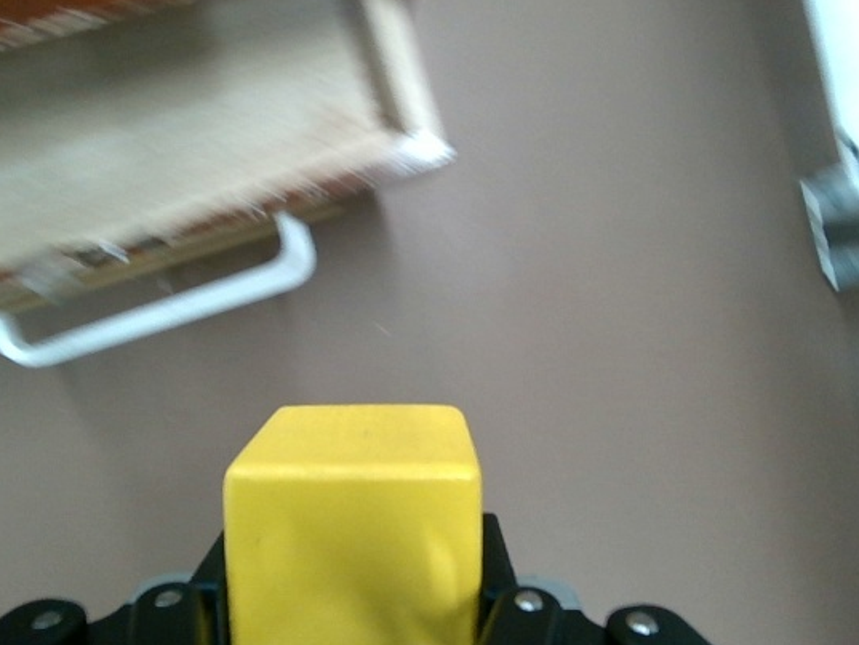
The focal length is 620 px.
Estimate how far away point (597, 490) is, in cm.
50.8
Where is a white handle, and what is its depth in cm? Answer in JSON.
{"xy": [290, 269], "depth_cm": 32.7}
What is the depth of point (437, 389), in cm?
49.1
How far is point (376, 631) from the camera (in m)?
0.125
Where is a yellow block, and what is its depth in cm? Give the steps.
Location: (354, 501)
Opposite edges: (226, 554), (481, 552)
Size in the image = sqrt((481 - 226)^2 + (554 - 552)^2) = 255 px
Physical size: about 5.1 cm
Distance = focal length * physical size / size in the image = 620 * 5.1 / 255 = 12.4 cm
